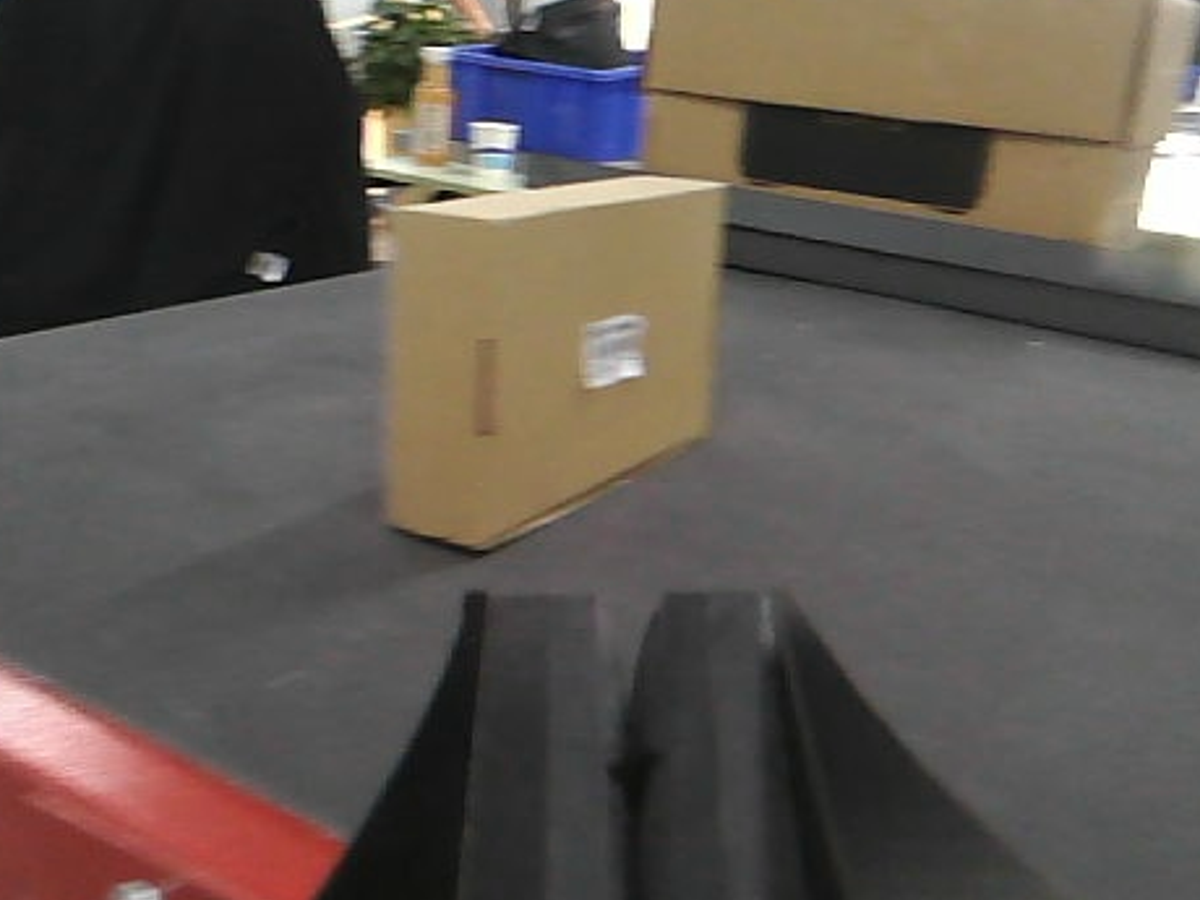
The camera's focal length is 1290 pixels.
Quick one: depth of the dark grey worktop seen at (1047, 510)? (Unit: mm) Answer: 677 mm
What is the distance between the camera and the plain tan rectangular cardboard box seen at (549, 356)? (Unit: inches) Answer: 22.2 in
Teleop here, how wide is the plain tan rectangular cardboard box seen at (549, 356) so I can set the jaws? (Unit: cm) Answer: 15.3 cm
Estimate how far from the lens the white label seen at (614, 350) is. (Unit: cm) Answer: 61.0 cm
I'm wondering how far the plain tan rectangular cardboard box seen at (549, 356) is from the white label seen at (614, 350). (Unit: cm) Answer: 5.3 cm
